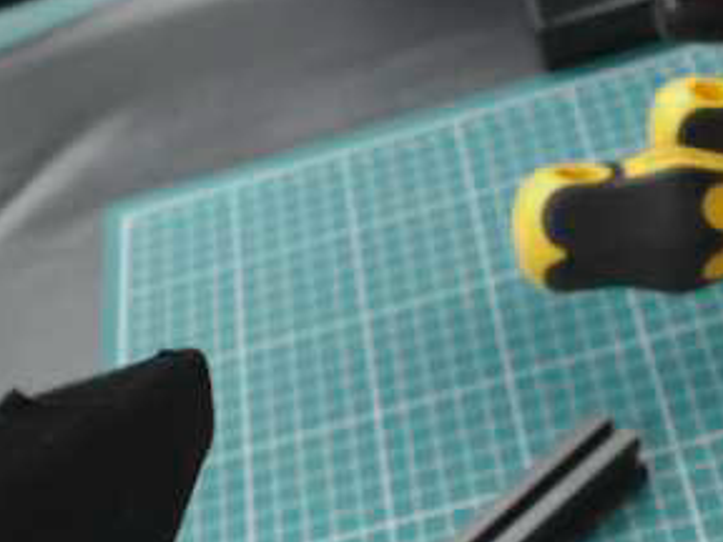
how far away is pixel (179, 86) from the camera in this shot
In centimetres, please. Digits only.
71.5
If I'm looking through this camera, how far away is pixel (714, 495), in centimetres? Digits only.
48.7
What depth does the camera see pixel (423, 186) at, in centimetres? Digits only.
61.9
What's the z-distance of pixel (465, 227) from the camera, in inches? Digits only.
23.5
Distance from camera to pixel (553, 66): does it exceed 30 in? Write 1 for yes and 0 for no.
0
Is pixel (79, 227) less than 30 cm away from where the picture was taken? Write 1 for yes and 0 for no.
0
